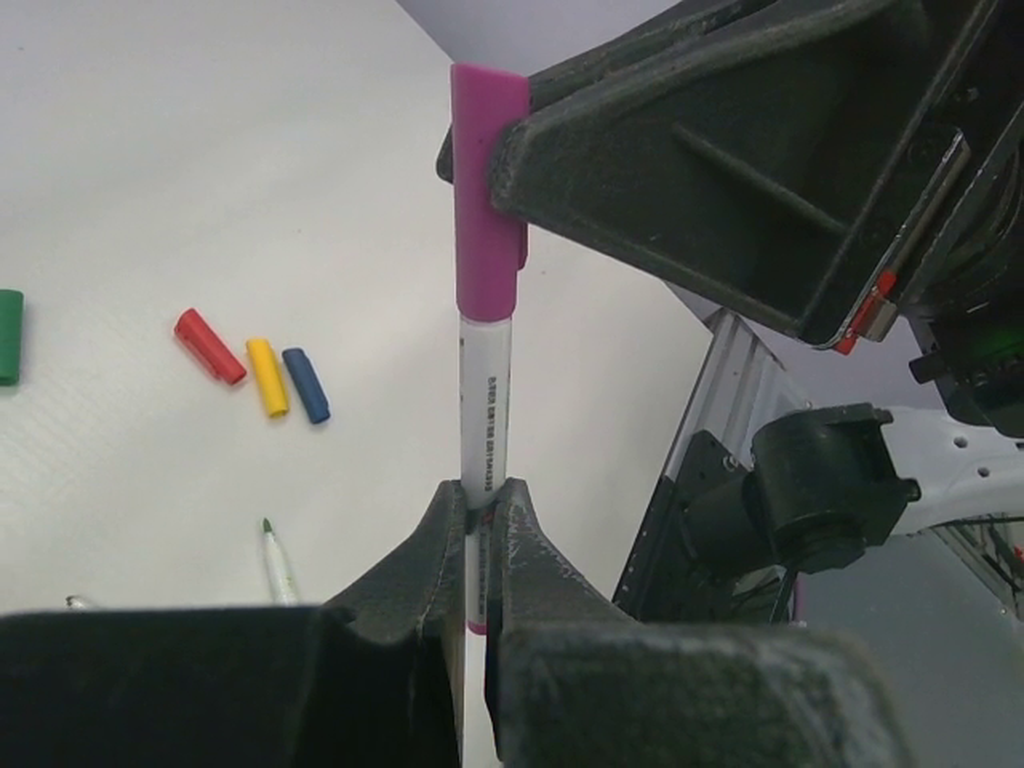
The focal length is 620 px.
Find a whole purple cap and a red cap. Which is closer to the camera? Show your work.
Whole purple cap: pixel (484, 264), depth ≈ 10.6 cm
Red cap: pixel (210, 346), depth ≈ 30.4 cm
Comparison: 10.6 < 30.4
Closer: whole purple cap
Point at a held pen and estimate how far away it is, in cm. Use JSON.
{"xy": [485, 402], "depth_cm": 12.2}
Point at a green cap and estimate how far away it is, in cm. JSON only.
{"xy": [10, 338], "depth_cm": 25.5}
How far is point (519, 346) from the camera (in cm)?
45.0
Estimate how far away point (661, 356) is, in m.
0.558
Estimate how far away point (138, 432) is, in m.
0.274
